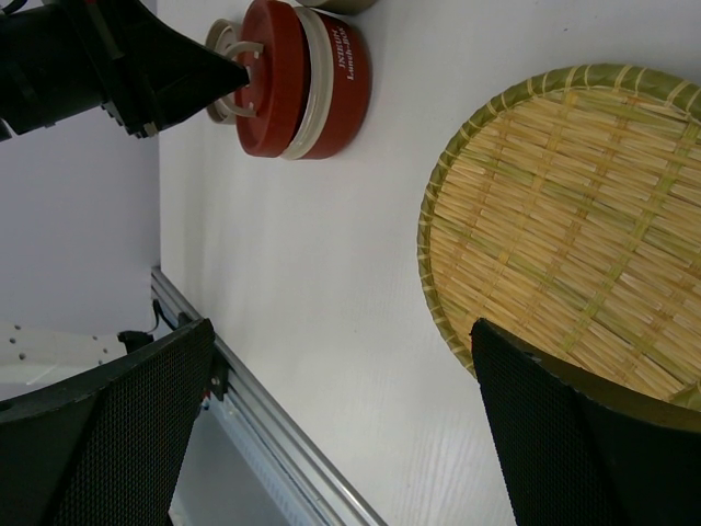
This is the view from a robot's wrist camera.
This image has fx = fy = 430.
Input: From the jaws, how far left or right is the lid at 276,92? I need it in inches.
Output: Left by 1.8 inches.
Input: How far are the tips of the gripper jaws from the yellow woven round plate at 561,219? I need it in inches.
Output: 5.6 inches.
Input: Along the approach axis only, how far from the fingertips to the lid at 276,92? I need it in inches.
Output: 7.9 inches.
